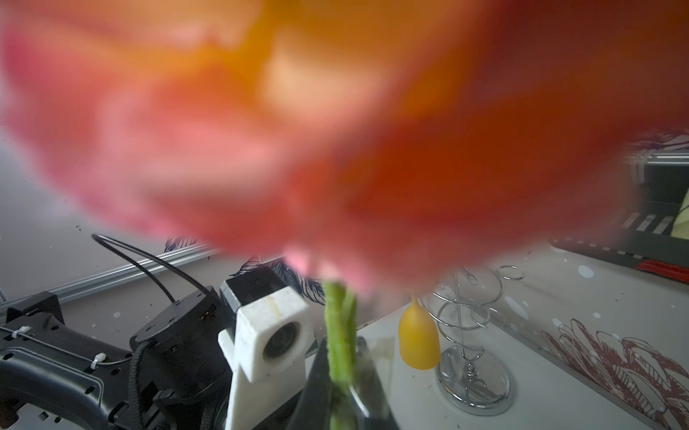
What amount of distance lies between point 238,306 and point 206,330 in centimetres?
9.7

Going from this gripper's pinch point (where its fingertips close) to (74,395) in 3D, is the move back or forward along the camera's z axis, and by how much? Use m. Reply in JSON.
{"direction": "forward", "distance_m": 0.121}

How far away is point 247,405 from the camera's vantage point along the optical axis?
0.429 feet

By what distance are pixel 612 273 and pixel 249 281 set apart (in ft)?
2.06

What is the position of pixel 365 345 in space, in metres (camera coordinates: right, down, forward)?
(0.008, 0.044, 0.086)

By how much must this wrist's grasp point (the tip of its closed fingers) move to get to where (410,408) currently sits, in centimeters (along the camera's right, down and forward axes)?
(14.1, 33.4, 41.0)

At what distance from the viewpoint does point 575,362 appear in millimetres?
527

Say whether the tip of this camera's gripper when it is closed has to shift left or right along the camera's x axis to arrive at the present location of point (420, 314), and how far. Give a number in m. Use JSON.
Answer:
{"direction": "right", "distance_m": 0.150}

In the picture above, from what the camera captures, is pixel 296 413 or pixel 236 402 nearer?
pixel 296 413

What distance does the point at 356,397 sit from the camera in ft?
0.21

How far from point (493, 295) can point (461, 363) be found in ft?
0.74

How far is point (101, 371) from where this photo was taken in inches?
8.79

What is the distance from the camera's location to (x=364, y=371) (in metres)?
0.07

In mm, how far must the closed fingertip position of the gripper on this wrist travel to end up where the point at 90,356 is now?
292

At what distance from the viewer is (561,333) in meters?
0.54

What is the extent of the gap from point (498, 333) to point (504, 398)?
0.599 feet

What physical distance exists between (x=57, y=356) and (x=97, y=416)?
2.78 inches

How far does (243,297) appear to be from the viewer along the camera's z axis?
0.394ft

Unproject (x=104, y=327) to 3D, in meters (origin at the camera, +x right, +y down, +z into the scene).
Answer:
(-0.555, 0.251, 0.559)

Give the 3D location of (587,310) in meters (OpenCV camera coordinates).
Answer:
(0.497, 0.185, 0.487)

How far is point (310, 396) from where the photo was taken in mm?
66

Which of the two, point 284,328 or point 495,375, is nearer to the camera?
point 284,328

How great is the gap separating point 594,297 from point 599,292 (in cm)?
1.4

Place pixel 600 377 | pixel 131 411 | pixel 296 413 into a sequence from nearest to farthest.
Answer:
pixel 296 413 < pixel 131 411 < pixel 600 377

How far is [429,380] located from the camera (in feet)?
1.81

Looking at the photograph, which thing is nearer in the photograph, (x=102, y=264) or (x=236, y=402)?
(x=236, y=402)

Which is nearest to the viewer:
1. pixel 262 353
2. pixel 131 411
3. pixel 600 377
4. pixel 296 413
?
pixel 296 413
